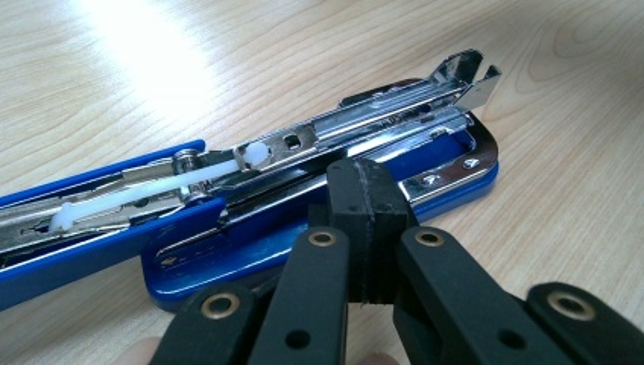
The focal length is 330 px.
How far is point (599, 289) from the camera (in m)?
0.111
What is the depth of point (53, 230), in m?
0.084
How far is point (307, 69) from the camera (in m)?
0.173
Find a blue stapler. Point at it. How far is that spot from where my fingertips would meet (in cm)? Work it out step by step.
Where the fingertips would meet: pixel (350, 204), depth ≈ 11.4 cm
Blue stapler: pixel (198, 209), depth ≈ 8.9 cm
Forward = object depth − fingertip depth = 8.9 − 11.4 = -2.5 cm
Right of the fingertips ≈ -4.3 cm
Down from the fingertips ≈ 0.0 cm
Straight-line distance = √(forward² + right² + down²) = √((-2.5)² + (-4.3)² + 0.0²) = 5.0 cm
